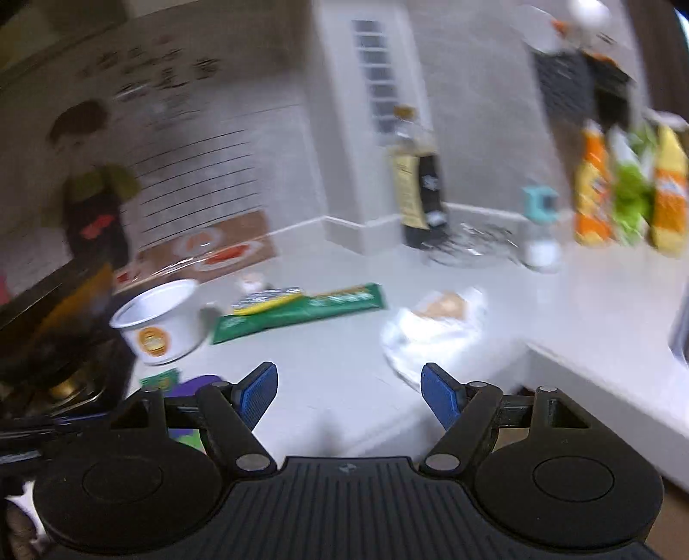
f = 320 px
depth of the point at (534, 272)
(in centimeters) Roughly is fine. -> The camera is 43 centimeters from the point at (534, 272).
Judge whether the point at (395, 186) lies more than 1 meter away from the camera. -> no
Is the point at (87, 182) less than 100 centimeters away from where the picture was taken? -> yes
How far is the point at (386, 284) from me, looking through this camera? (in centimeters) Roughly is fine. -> Looks like 50 centimeters.
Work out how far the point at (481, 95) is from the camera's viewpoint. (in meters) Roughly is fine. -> The point at (481, 95) sits about 0.46 meters away.
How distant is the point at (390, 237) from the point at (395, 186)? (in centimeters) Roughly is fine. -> About 10 centimeters.
